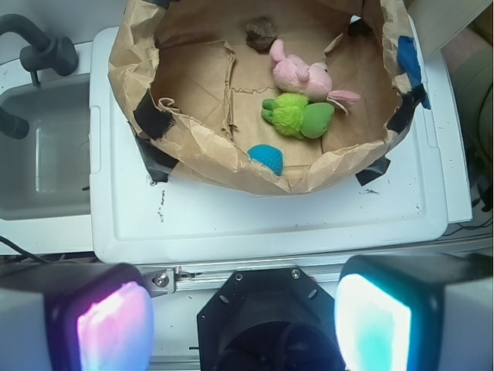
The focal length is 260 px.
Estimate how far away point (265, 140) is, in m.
0.283
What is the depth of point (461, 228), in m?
0.285
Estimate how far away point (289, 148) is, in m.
0.280
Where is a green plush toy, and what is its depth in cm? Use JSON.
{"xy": [299, 119], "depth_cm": 25.6}
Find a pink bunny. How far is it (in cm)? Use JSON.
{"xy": [296, 76], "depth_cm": 25.3}
